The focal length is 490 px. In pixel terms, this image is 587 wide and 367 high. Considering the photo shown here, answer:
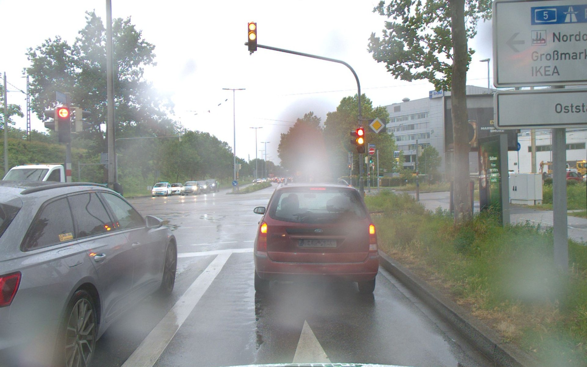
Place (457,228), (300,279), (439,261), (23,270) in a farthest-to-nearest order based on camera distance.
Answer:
(457,228)
(439,261)
(300,279)
(23,270)

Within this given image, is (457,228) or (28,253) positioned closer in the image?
(28,253)

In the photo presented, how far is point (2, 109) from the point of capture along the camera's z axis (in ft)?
149

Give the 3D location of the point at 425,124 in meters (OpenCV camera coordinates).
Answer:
(1.84, -0.78, 7.17)

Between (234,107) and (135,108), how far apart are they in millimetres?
19058

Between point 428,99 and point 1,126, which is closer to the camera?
point 428,99

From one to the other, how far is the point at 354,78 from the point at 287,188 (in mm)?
11143

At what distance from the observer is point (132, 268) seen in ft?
15.7

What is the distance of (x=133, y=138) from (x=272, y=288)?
55.2 meters

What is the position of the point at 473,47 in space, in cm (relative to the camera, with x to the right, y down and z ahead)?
(245, -178, 692)

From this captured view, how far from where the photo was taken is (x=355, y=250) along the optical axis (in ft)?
20.0

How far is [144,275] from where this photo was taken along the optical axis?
16.6ft

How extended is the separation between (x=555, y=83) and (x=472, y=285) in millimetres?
2884

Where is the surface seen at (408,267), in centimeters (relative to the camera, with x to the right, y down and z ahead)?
(177, 133, 792)

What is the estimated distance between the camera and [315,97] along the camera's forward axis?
16852 mm

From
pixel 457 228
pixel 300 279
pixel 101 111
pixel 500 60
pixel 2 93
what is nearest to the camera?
pixel 300 279

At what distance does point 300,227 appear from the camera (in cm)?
605

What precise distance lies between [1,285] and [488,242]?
8.54m

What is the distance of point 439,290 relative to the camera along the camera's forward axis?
6.42m

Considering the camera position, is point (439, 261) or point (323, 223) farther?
point (439, 261)

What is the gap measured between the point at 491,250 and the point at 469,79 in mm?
2991

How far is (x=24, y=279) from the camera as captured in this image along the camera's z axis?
303cm

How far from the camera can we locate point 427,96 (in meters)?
7.15
